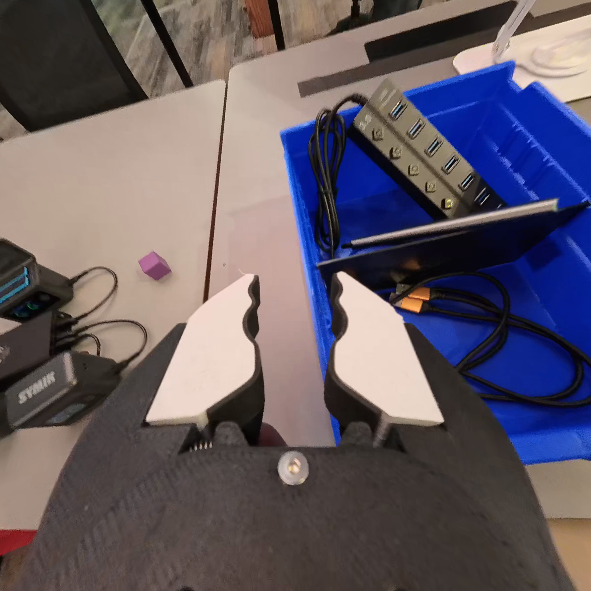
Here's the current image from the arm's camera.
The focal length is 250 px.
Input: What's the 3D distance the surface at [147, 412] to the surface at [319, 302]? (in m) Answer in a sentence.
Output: The actual distance between the surface at [147, 412] and the surface at [319, 302] is close to 0.134 meters.
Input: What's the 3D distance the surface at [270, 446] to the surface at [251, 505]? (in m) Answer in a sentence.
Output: The actual distance between the surface at [270, 446] and the surface at [251, 505] is close to 0.194 meters.
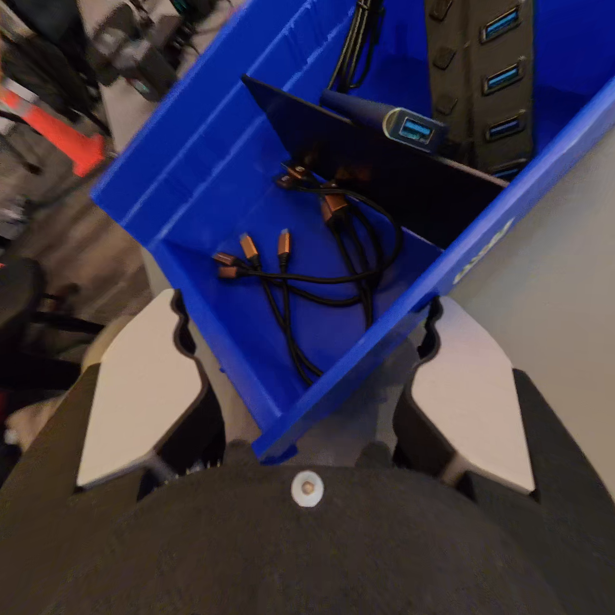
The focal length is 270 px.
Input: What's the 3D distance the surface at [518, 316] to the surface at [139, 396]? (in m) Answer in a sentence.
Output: The actual distance between the surface at [518, 316] and the surface at [139, 396] is close to 0.183 meters.
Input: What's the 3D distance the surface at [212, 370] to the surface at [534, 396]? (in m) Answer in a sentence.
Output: The actual distance between the surface at [212, 370] and the surface at [534, 396] is close to 0.212 meters.
